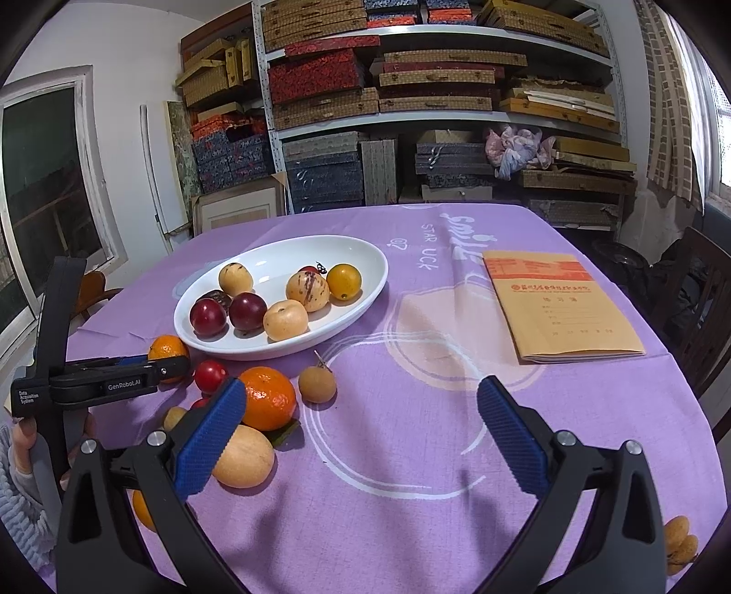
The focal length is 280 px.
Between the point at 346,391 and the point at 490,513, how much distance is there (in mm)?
137

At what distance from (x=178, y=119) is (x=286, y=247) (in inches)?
63.89

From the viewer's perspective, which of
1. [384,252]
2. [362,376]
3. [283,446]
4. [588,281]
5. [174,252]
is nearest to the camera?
[283,446]

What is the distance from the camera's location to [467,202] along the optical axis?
4.033ft

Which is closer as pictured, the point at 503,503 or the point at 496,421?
the point at 496,421

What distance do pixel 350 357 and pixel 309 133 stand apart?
136.9 cm

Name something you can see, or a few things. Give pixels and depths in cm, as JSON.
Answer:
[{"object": "small brown fruit", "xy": [318, 386], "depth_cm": 19.1}, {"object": "mandarin", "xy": [270, 402], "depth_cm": 16.6}, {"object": "yellow fruit", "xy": [242, 462], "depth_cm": 13.2}, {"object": "plate", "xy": [283, 352], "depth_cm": 21.8}, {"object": "tan notebook", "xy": [558, 311], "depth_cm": 23.6}]

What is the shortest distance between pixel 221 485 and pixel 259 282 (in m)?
0.282

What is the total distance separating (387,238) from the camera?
1.555 ft

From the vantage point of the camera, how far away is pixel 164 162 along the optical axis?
46.23 inches

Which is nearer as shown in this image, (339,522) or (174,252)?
(339,522)

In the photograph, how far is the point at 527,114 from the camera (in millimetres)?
891

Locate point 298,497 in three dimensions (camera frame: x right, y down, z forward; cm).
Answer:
(-3.8, 11.9, 13.6)

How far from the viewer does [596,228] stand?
102.0 cm

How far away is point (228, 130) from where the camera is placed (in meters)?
1.323

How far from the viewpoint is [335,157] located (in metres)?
1.261

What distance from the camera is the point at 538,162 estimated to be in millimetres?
968

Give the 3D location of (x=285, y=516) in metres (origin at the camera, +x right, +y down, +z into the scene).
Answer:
(-0.045, 0.127, 0.125)
